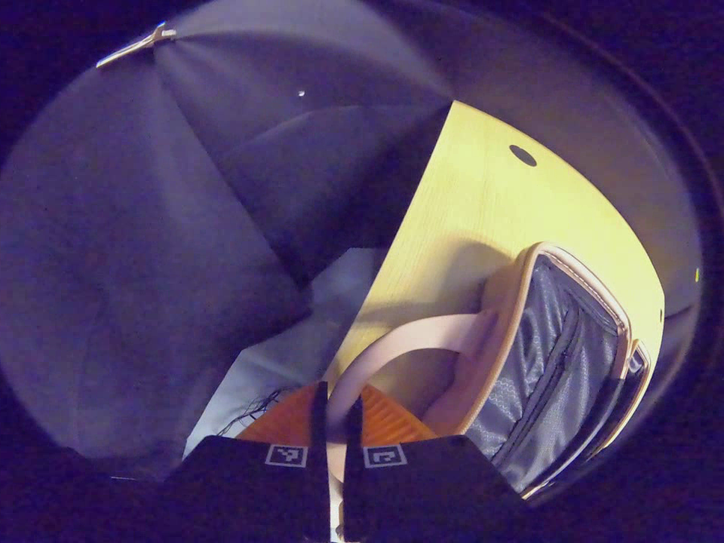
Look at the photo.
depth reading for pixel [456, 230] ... 221 mm.
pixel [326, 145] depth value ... 359 mm.
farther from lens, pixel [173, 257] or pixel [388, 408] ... Pixel [173, 257].
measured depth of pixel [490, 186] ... 253 mm.
